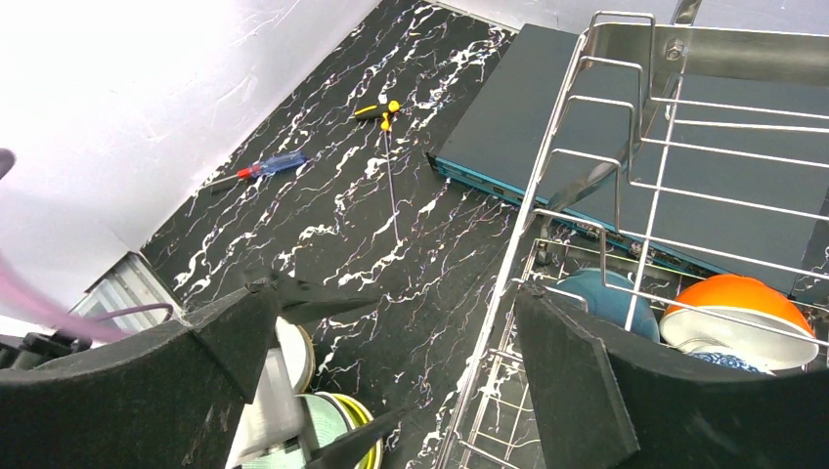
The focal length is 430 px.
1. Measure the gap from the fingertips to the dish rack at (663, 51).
about 7.8 inches
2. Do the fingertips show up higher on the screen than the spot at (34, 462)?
yes
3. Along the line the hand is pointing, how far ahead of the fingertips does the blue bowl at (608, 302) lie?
about 4.5 inches
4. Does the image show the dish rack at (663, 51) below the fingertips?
no
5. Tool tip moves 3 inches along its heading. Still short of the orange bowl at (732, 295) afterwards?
yes
